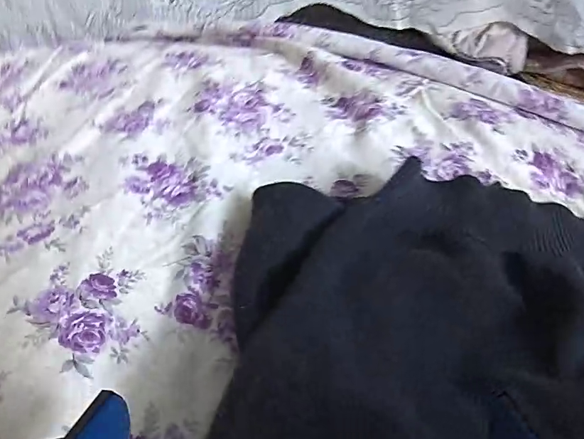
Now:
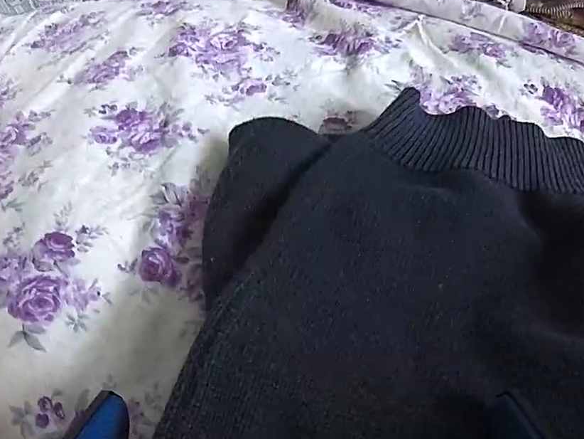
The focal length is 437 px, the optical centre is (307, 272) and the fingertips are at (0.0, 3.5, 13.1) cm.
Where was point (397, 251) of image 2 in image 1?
[400, 304]
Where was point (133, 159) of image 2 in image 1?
[166, 211]
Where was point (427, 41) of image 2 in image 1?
[429, 107]
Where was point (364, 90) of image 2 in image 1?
[371, 155]
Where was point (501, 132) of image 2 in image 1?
[492, 199]
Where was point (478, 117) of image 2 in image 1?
[472, 185]
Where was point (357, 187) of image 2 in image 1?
[365, 248]
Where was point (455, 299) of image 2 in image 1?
[450, 347]
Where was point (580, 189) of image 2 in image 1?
[559, 251]
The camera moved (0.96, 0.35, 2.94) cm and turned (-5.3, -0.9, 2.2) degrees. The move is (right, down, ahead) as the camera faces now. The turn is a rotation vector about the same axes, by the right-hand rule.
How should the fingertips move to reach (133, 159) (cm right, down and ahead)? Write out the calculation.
In image 1: (166, 211)
Lens distortion: too large to triangulate
Depth by eye ≈ 19.7 cm
Right of the camera ≈ -8.5 cm
Down from the camera ≈ -5.5 cm
Offset = (right, down, depth) - fingertips = (-8.5, -5.5, 19.7) - (0.0, 3.5, 13.1) = (-8.5, -9.0, 6.6) cm
Between the fingers? no
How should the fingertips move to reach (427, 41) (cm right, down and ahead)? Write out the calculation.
In image 1: (429, 107)
Lens distortion: too large to triangulate
Depth by eye ≈ 27.8 cm
Right of the camera ≈ 8.7 cm
Down from the camera ≈ -16.9 cm
Offset = (right, down, depth) - fingertips = (8.7, -16.9, 27.8) - (0.0, 3.5, 13.1) = (8.7, -20.4, 14.7) cm
Between the fingers? no
